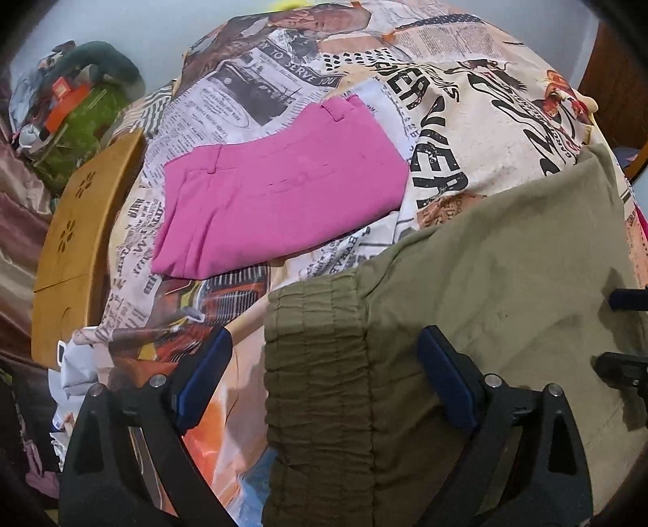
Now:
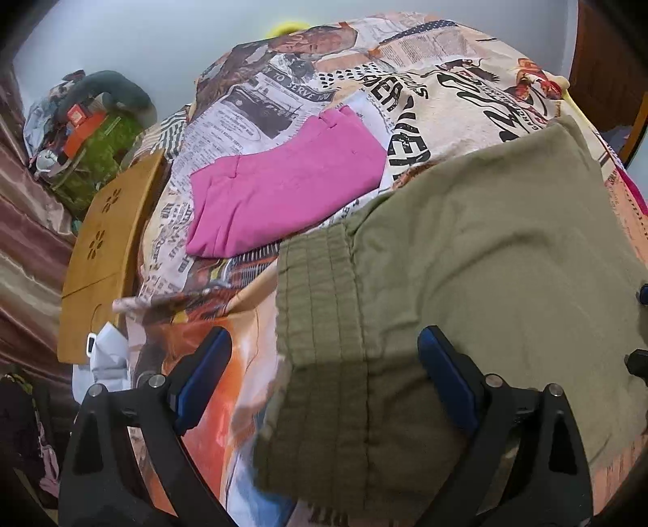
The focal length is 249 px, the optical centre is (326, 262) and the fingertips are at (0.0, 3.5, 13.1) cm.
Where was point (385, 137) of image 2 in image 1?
[404, 141]
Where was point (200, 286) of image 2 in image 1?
[169, 316]
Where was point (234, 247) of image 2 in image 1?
[208, 268]
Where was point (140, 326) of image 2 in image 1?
[106, 351]
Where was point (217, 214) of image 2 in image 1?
[190, 221]
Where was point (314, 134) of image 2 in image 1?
[314, 126]
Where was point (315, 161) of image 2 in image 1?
[314, 161]
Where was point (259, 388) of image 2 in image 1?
[242, 444]
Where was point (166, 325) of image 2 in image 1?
[132, 360]
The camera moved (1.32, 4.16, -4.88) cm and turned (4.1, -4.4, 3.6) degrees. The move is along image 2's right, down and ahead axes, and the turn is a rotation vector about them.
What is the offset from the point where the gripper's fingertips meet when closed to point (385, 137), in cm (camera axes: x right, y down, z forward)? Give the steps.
Match in image 1: (404, 141)
Lens distortion: large, but it mostly cancels out here
With the camera's turn undone = (404, 141) rotated by (-4.1, 4.4, -3.6) degrees = (415, 154)
Disparity in x = 415 - 385 = 30 px
Pixels from centre = 415 - 326 = 89 px
Depth = (focal length · move right - pixels from centre · move ahead) / disparity = (249 · 1.32 - 89 · (-4.88)) / 30 = (328.68 - (-434.32)) / 30 = 763 / 30 = 25.4 cm
Right of the camera ≈ 6.8 cm
Down from the camera ≈ -14.3 cm
From the fingertips = (right, down, depth) - fingertips = (6.8, -14.3, 25.4) - (0.0, 3.5, 13.1) = (6.8, -17.8, 12.3) cm
Would closing now pinch that exact spot? no
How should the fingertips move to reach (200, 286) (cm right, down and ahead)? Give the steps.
Match in image 1: (169, 316)
Lens distortion: too large to triangulate
Depth ≈ 23.3 cm
Right of the camera ≈ -12.9 cm
Down from the camera ≈ 2.5 cm
From the fingertips = (right, down, depth) - fingertips = (-12.9, 2.5, 23.3) - (0.0, 3.5, 13.1) = (-12.9, -1.0, 10.2) cm
Would closing now pinch that exact spot? no
